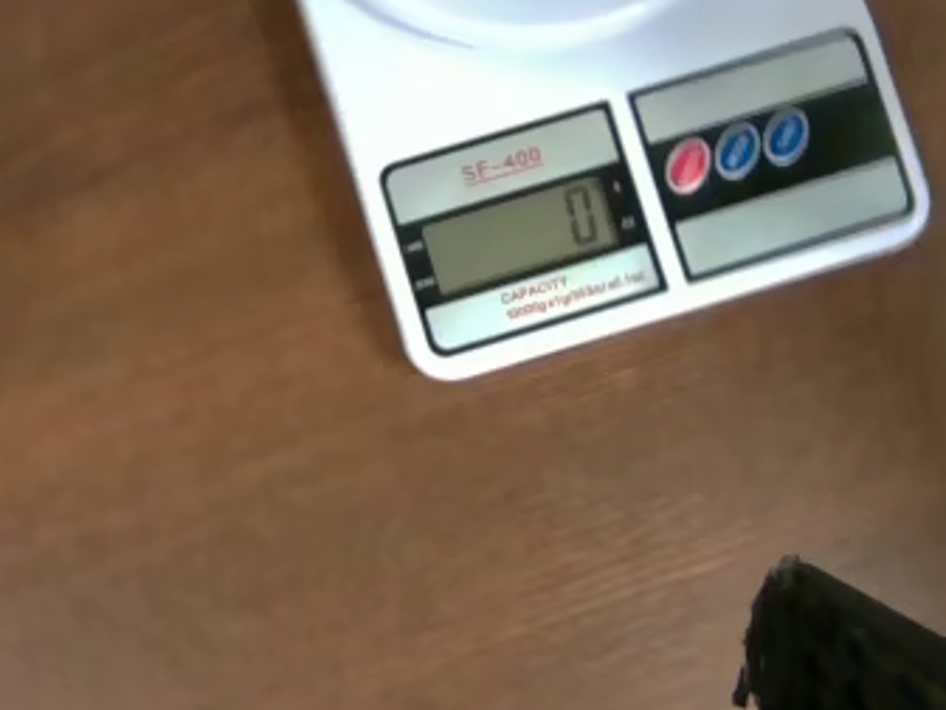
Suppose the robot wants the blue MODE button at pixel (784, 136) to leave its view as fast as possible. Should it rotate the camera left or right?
Left
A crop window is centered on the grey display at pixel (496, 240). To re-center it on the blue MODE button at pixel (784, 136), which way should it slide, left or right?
Right
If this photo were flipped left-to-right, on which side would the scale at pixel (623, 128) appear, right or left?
Left
